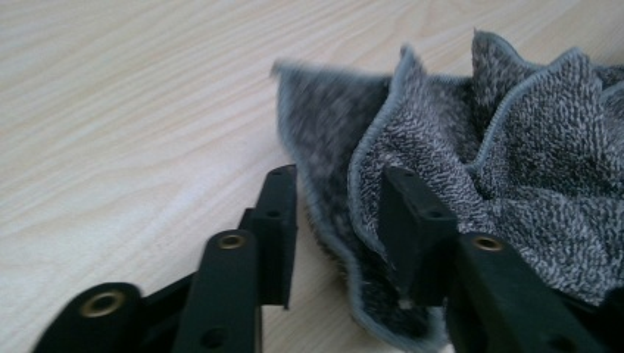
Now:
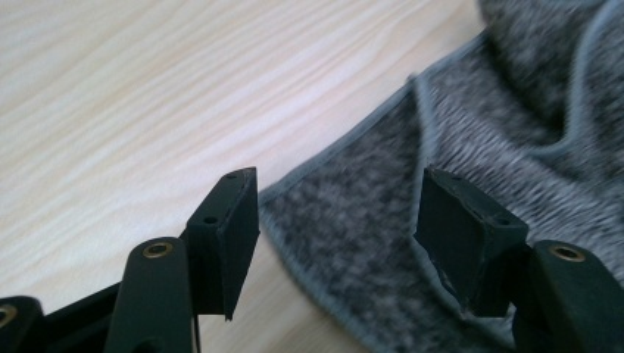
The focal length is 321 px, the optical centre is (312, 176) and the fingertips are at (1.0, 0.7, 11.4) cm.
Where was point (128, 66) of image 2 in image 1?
[115, 61]
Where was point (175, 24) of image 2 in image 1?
[162, 28]
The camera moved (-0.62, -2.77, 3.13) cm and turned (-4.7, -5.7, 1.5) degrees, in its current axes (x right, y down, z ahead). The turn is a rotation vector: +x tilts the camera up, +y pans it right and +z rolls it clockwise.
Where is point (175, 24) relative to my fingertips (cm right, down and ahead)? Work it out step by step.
Same point in image 1: (162, 28)
Lens distortion: small
With the camera's turn undone = (162, 28) rotated by (4.7, 5.7, -1.5) degrees = (190, 5)
Shift in y = 5 - 24 = -19 px
Pixels from centre = 5 - 176 = -171 px
Depth = (focal length · move down - pixels from centre · move ahead) / shift = (321 · (-2.77) - (-171) · 3.13) / (-19) = (-889.17 - (-535.23)) / (-19) = -353.94 / (-19) = 18.6 cm
Right of the camera = (x - centre x) · depth / focal length = (175 - 312) · 18.6 / 321 = -7.9 cm
Down from the camera = (y - centre y) · depth / focal length = (24 - 176) · 18.6 / 321 = -8.8 cm
Offset = (right, down, depth) - fingertips = (-7.9, -8.8, 18.6) - (1.0, 0.7, 11.4) = (-8.9, -9.5, 7.2) cm
Between the fingers? no
